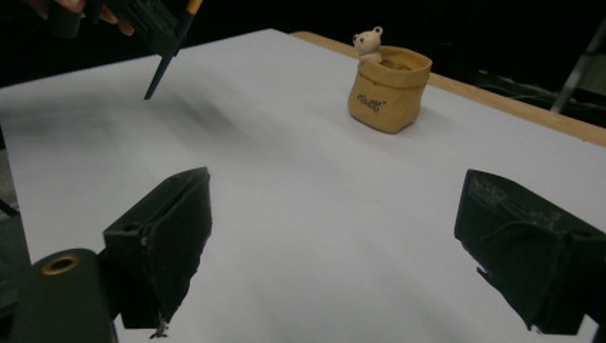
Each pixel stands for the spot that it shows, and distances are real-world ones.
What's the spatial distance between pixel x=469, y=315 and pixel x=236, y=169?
distance from pixel x=469, y=315 to pixel x=236, y=169 is roughly 9.0 inches
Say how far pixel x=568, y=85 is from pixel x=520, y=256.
A straight line from pixel x=568, y=85 to pixel x=520, y=256 would be 67.2 inches long.
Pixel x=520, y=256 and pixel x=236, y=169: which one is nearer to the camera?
Between pixel x=520, y=256 and pixel x=236, y=169, the one that comes first in depth is pixel x=520, y=256.
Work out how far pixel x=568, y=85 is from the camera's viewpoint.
Pixel x=568, y=85 sits 52.1 inches from the camera.
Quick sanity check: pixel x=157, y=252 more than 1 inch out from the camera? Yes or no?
Yes.
